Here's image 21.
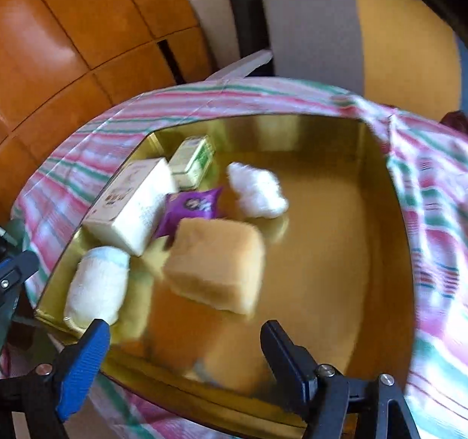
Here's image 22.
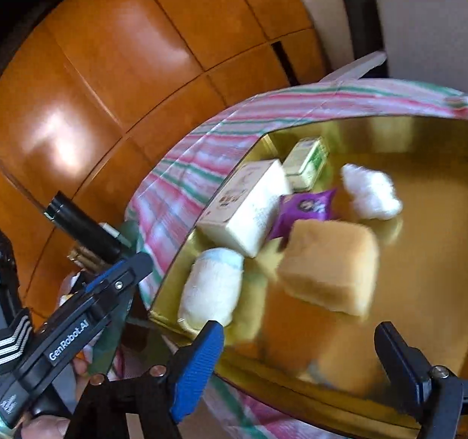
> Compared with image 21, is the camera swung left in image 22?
yes
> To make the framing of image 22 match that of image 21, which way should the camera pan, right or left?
right
